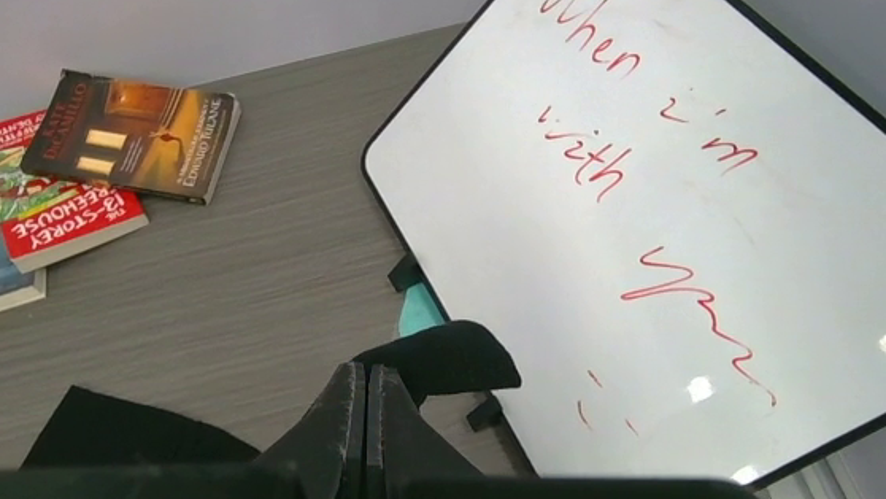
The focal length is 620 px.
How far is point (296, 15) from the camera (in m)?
0.664
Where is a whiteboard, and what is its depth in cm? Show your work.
Position in the image: (623, 180)
Opposite edges: (508, 420), (811, 62)
Apparent size = sqrt((811 - 508)**2 + (420 - 62)**2) = 469 px
Real size ~ 29.6 cm
Distance from the camera = focal length * real size / apparent size = 620 * 29.6 / 469 = 39.1 cm
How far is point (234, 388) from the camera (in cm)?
54.2
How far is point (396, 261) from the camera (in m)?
0.578
